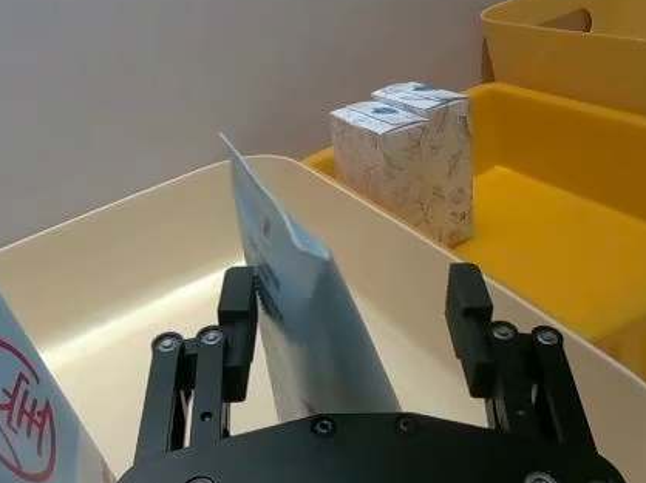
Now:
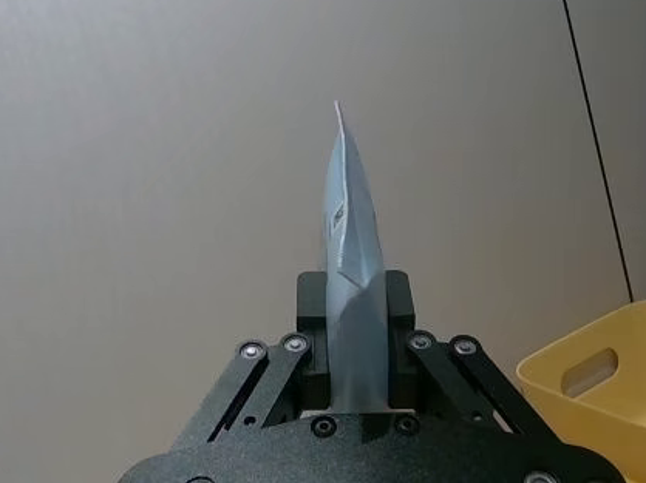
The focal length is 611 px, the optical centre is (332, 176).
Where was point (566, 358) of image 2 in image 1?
[536, 12]
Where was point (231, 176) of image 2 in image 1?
out of view
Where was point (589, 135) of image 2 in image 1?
out of view
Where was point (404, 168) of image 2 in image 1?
out of view
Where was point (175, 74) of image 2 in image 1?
out of view
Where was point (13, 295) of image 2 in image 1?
out of view
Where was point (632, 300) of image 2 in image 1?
out of view
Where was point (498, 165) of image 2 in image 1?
out of view
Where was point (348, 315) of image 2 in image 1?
moved
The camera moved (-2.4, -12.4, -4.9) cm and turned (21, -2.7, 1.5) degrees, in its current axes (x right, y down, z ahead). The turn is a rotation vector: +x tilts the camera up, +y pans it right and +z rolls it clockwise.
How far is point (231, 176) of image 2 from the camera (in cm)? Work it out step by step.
Match in image 1: out of view, so can't triangulate
Estimated depth: about 44.4 cm
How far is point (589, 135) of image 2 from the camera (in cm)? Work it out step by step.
Match in image 1: out of view, so can't triangulate
Estimated depth: about 60.3 cm
